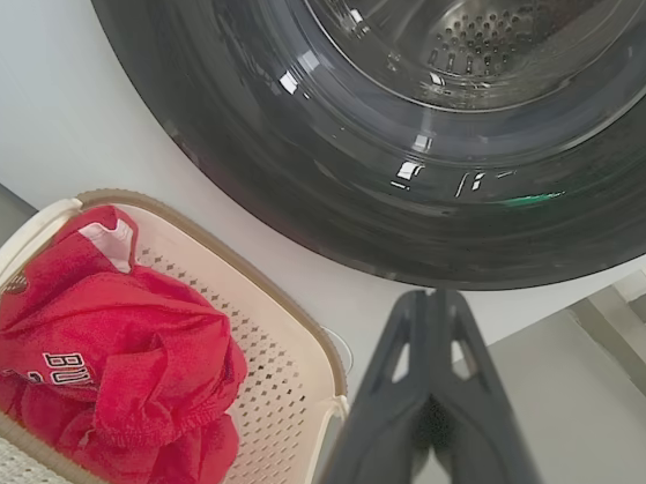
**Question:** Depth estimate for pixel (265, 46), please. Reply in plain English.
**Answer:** It's 15.8 in away.

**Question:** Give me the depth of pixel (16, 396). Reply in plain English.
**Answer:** Roughly 17.9 in from the viewpoint.

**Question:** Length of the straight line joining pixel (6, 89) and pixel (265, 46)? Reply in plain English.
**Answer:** approx 8.9 in

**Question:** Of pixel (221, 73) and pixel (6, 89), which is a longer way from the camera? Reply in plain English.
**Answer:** Pixel (6, 89), it's more distant.

